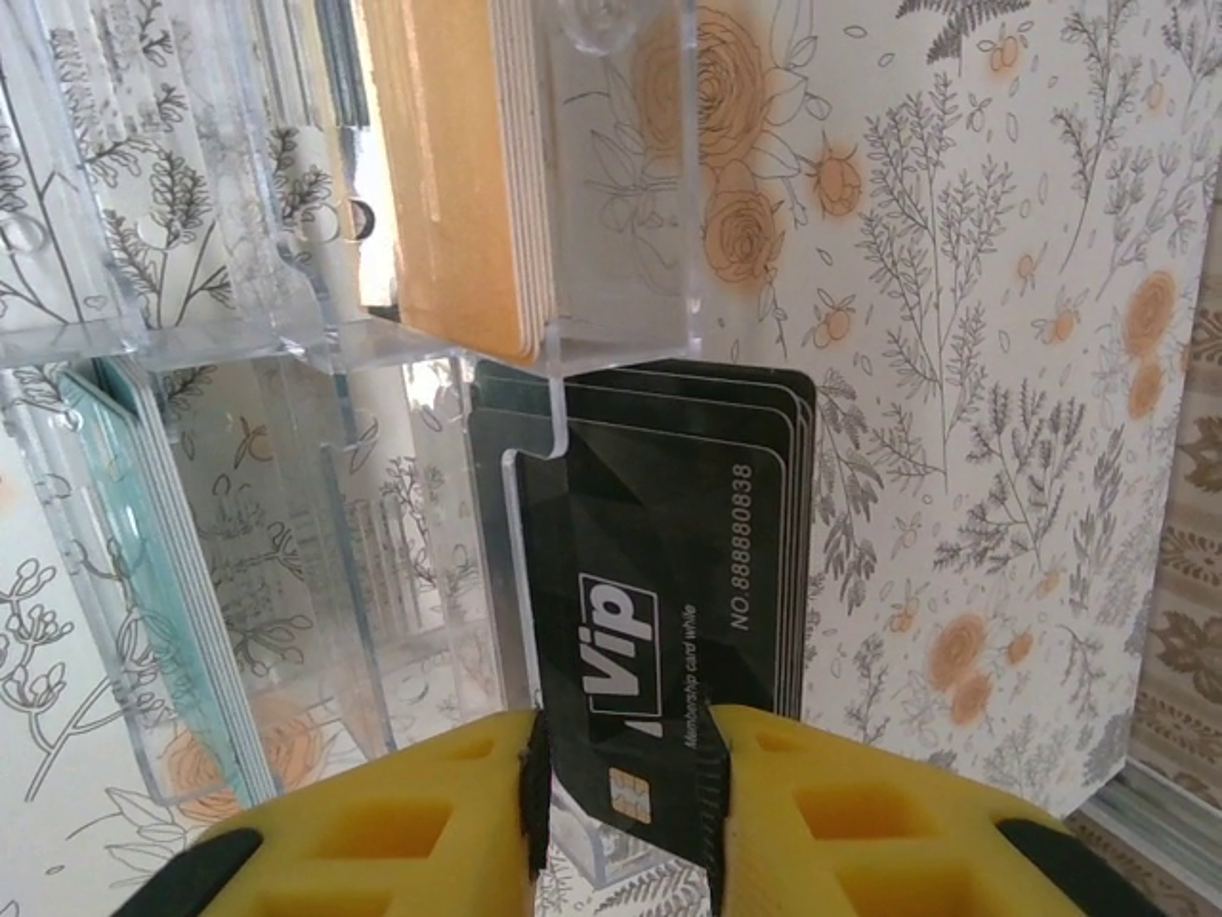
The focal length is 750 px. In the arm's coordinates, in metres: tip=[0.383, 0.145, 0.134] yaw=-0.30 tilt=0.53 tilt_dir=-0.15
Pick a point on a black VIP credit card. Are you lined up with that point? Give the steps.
Black VIP credit card: pixel (659, 612)
Where the gripper would land: (496, 590)
Error right in the picture ~ 0.017 m
Error up in the picture ~ 0.003 m
Picture right, in the arm's axes = (cos(yaw), sin(yaw)) = (cos(-0.30), sin(-0.30)) = (0.955, -0.296)
Picture up, in the arm's axes = (-sin(yaw), cos(yaw)) = (0.296, 0.955)
Move = error right * picture right + error up * picture up = 0.017 * (0.955, -0.296) + 0.003 * (0.296, 0.955) = (0.017, -0.002) m
New position = tip + move = (0.383, 0.145) + (0.017, -0.002) = (0.400, 0.143) m
Distance to move = sqrt(0.017**2 + (-0.002)**2) = 0.017 m
Lined up (within 0.02 m)? 0.017 < 0.02, so yes
